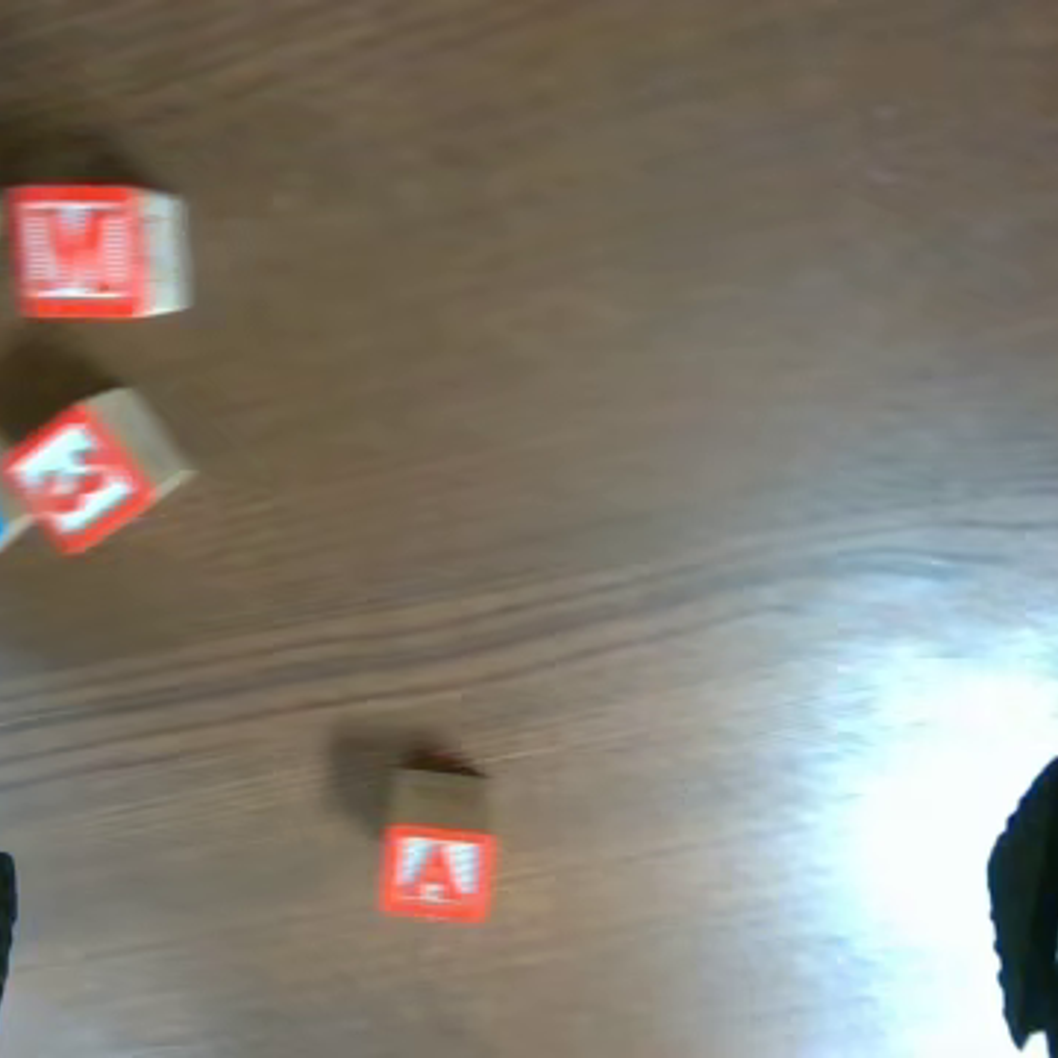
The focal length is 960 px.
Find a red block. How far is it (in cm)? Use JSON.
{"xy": [98, 236], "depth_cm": 22.7}
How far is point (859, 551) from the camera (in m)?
0.274
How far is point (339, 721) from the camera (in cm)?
29.5
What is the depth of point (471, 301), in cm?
25.9
